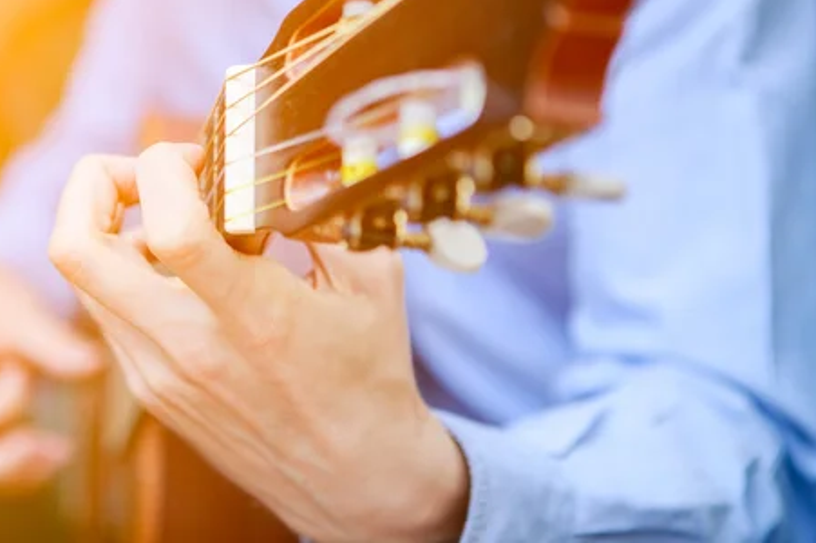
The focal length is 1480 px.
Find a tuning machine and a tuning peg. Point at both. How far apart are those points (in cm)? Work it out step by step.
Tuning machine: pixel (576, 185), depth ≈ 49.3 cm
Tuning peg: pixel (512, 218), depth ≈ 49.8 cm
Gap in the image plane ≈ 2.3 cm
Depth gap = 49.8 - 49.3 = 0.5 cm
Total distance = √(gap in the image plane² + depth gap²) = √(2.3² + 0.5²) = 2.4 cm
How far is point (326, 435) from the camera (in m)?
0.651
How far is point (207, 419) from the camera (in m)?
0.668
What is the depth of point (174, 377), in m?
0.650
